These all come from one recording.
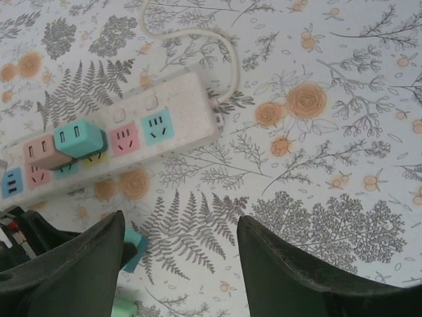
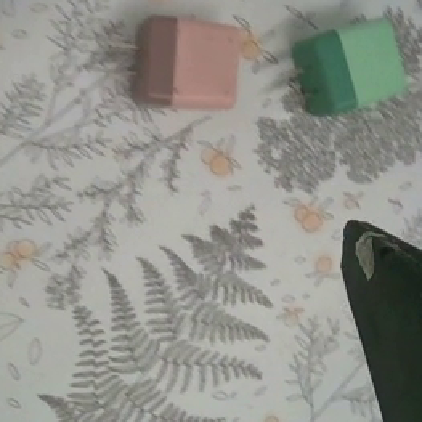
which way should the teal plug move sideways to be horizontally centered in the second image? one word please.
left

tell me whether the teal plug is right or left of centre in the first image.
left

